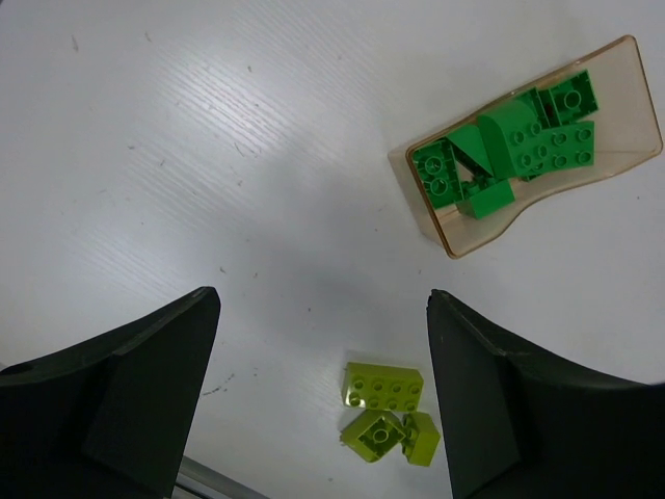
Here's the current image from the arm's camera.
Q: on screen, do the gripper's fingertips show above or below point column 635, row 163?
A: below
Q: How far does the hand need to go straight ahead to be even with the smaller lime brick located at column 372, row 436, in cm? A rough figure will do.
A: 2
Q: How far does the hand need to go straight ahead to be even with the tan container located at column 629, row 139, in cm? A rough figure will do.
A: 17
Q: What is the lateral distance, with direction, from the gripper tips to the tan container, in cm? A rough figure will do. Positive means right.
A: 22
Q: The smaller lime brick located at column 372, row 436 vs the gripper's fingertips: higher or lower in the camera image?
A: lower
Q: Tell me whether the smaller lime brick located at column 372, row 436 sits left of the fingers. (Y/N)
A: N
